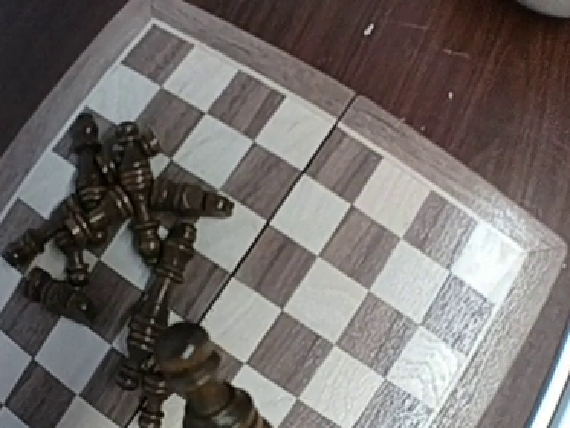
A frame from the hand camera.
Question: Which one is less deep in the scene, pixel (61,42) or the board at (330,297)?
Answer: the board at (330,297)

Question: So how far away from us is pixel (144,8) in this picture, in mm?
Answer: approx. 276 millimeters

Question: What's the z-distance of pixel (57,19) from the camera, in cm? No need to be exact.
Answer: approx. 30 centimeters

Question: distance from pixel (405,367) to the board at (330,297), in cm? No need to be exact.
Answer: approx. 5 centimeters

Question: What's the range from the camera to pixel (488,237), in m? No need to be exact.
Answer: approx. 0.25 meters

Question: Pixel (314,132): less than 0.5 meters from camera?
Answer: yes

